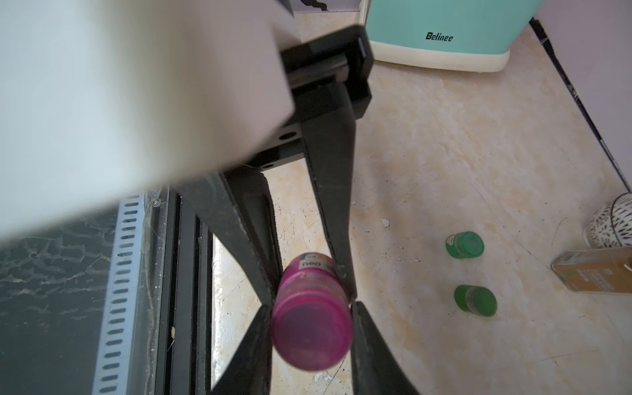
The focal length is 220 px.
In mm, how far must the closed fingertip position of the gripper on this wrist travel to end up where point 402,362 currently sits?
272

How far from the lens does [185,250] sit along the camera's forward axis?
31.4 centimetres

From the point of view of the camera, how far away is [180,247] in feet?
1.033

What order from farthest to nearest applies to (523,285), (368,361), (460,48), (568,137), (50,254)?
1. (568,137)
2. (460,48)
3. (523,285)
4. (50,254)
5. (368,361)

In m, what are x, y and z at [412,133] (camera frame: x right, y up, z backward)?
(0.187, 0.095, -0.396)

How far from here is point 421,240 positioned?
1.102ft

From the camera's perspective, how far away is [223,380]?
6.0cm

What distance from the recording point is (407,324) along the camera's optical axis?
0.978 ft

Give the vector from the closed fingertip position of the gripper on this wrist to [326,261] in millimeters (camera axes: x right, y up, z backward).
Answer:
(8, 19, -12)

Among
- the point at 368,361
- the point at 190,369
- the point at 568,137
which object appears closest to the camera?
the point at 368,361

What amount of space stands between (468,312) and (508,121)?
0.337 metres

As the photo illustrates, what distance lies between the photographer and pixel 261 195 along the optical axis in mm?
131

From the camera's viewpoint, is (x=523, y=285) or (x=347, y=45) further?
(x=523, y=285)

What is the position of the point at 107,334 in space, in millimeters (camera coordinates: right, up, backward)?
(-248, -168, -274)

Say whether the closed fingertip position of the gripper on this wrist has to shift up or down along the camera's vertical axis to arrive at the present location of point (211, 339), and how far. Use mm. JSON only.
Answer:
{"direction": "down", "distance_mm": 128}

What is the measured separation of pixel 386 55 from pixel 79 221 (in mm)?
558

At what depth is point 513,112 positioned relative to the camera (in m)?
0.424

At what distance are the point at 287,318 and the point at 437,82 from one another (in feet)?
1.651

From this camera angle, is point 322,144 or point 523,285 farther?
point 523,285

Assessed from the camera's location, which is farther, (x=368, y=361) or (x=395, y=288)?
(x=395, y=288)

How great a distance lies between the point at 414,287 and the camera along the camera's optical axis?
31.4cm

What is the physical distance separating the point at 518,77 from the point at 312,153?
23.87 inches

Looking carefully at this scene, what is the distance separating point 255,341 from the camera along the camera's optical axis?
0.073 meters

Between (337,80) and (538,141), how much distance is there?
0.523 metres

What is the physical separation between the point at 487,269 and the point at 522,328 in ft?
0.253

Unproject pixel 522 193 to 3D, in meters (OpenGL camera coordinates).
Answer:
(0.361, -0.006, -0.371)

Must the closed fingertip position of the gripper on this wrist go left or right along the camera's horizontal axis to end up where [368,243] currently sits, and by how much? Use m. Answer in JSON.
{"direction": "right", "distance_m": 0.089}
